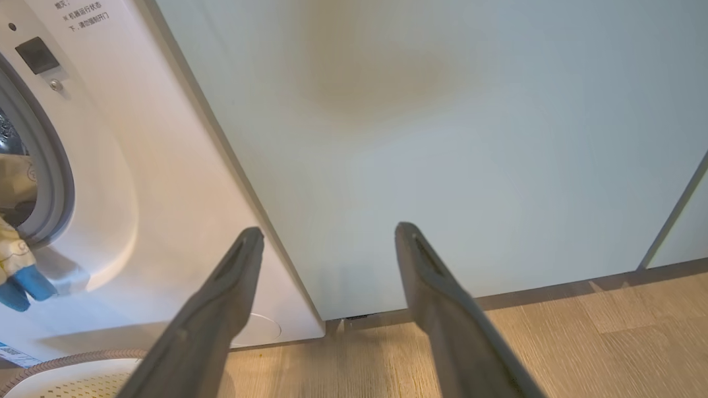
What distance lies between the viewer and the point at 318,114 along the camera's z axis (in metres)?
0.240

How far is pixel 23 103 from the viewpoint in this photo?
226mm

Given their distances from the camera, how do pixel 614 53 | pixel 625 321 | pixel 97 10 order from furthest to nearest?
pixel 625 321
pixel 614 53
pixel 97 10

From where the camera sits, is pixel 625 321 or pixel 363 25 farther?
pixel 625 321

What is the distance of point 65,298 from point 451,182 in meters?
0.486

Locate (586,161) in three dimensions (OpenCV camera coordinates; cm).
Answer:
(20.2, -3.3, 29.3)

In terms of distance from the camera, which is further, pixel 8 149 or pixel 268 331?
pixel 268 331

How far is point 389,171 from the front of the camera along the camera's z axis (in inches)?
11.12

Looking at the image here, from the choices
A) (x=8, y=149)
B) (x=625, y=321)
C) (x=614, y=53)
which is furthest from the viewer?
(x=625, y=321)

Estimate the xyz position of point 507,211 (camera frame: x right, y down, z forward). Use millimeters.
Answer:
(149, 12, 329)

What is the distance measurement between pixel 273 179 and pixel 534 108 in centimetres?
21.5

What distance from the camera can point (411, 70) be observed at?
0.225 m

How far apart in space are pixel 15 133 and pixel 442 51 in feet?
1.199

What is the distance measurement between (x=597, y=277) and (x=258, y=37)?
1.566 feet

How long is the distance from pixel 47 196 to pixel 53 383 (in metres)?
0.317

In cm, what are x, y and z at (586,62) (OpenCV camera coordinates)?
(16.3, -9.6, 23.2)

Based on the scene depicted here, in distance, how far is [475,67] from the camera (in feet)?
0.746

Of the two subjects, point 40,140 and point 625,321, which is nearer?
point 40,140

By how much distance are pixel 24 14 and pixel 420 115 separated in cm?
28.1

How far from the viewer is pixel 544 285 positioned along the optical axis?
1.414 feet

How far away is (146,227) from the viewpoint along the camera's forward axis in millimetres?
303

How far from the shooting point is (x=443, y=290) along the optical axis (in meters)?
0.085

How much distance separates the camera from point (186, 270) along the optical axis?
13.90 inches
